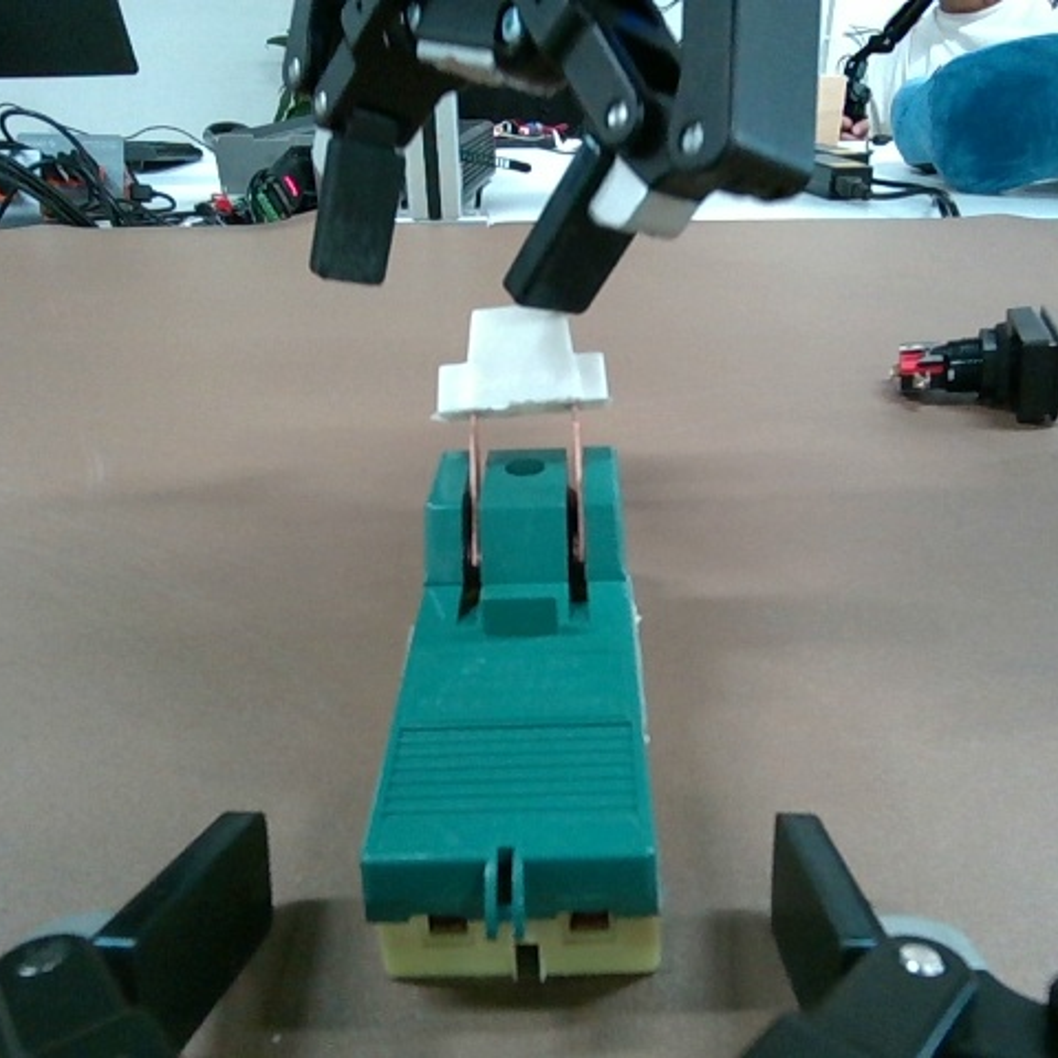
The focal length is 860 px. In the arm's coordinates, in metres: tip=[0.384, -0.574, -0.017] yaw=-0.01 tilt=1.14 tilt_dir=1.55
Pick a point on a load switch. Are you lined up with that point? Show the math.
Load switch: at (510, 728)
Going straight down, the gripper lands at: (517, 861)
Offset right in the image ≈ 0.000 m
Offset up in the image ≈ -0.006 m, after correcting for the viewing angle (in raw pixels, the point is above the landing spot)
Image right, in the arm's axes = (cos(yaw), sin(yaw)) = (cos(-0.01), sin(-0.01)) = (1.000, -0.010)
Image up, in the arm's axes = (-sin(yaw), cos(yaw)) = (0.010, 1.000)
Move = offset right · image right + offset up · image up = 0.000 · (1.000, -0.010) + (-0.006) · (0.010, 1.000) = (0.000, -0.006) m
Goal = tip + move = (0.384, -0.574) + (0.000, -0.006) = (0.384, -0.580) m
Length of the move = √(0.000² + (-0.006)²) = 0.006 m
Lined up (within 0.02 m)? 0.006 < 0.02, so yes
